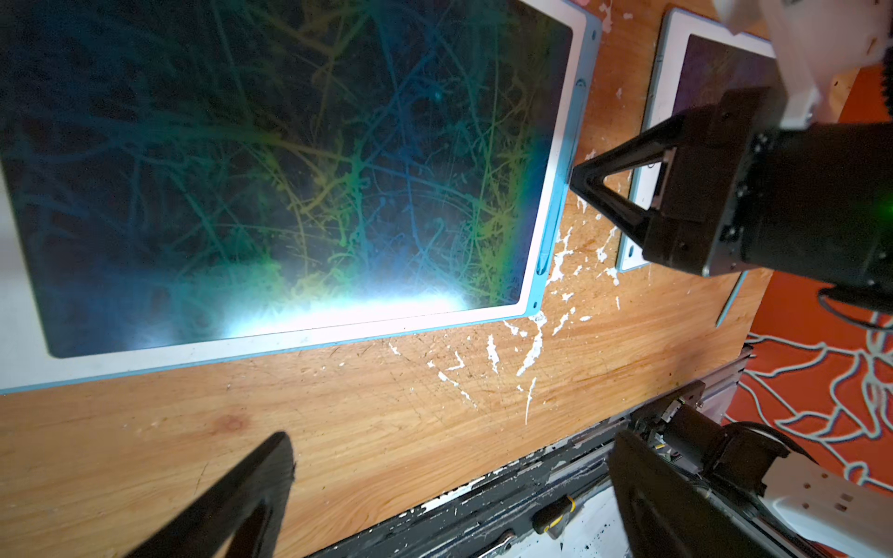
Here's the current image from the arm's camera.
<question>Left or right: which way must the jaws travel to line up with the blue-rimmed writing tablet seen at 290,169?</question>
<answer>left</answer>
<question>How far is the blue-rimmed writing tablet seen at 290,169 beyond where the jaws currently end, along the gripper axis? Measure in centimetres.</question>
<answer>8.0</answer>
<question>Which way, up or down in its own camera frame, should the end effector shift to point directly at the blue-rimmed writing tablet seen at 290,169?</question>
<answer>up</answer>
